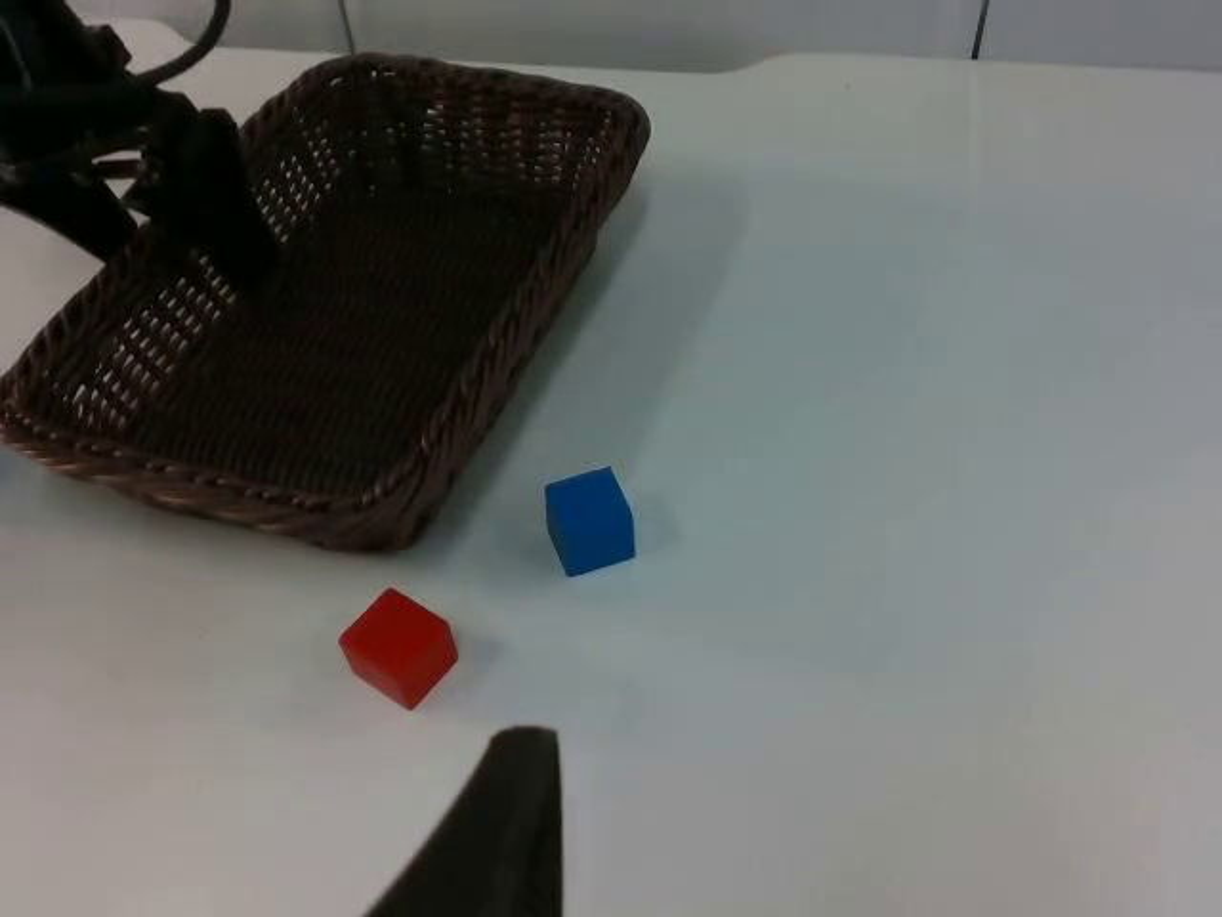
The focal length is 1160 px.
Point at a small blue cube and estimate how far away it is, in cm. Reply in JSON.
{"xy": [589, 522], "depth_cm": 46.2}
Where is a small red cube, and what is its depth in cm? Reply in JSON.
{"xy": [398, 648], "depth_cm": 43.0}
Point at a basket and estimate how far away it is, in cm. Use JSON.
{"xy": [480, 409], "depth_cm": 48.0}
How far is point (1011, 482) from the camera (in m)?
0.503
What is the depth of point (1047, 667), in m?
0.443
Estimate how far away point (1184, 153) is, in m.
0.649
